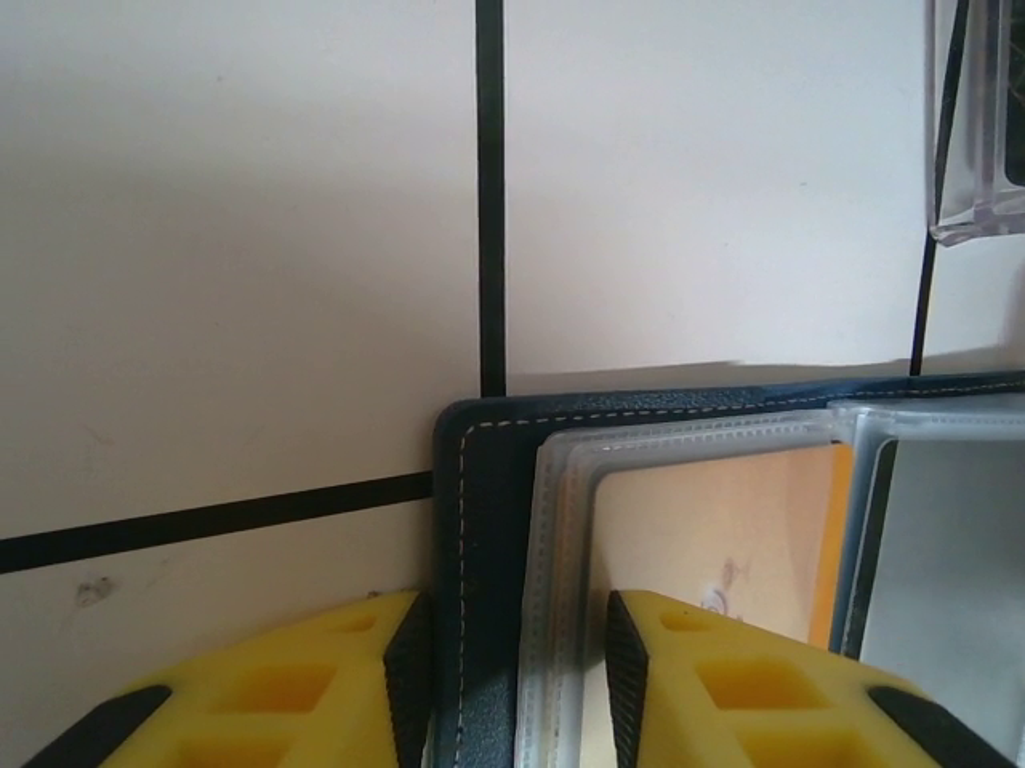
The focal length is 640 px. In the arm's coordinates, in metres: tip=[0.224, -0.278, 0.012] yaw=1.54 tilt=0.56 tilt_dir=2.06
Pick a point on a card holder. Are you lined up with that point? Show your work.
Card holder: at (482, 530)
Where the gripper would land: (519, 618)
Error right in the image ≈ -0.005 m
Error up in the image ≈ 0.015 m
Image right, in the arm's axes = (cos(yaw), sin(yaw)) = (cos(1.54), sin(1.54)) = (0.031, 1.000)
Image up, in the arm's axes = (-sin(yaw), cos(yaw)) = (-1.000, 0.031)
Move = error right · image right + error up · image up = -0.005 · (0.031, 1.000) + 0.015 · (-1.000, 0.031) = (-0.015, -0.005) m
Goal = tip + move = (0.224, -0.278) + (-0.015, -0.005) = (0.209, -0.283) m
Distance to move = √((-0.015)² + (-0.005)²) = 0.016 m
Lined up (within 0.02 m)? 0.016 < 0.02, so yes
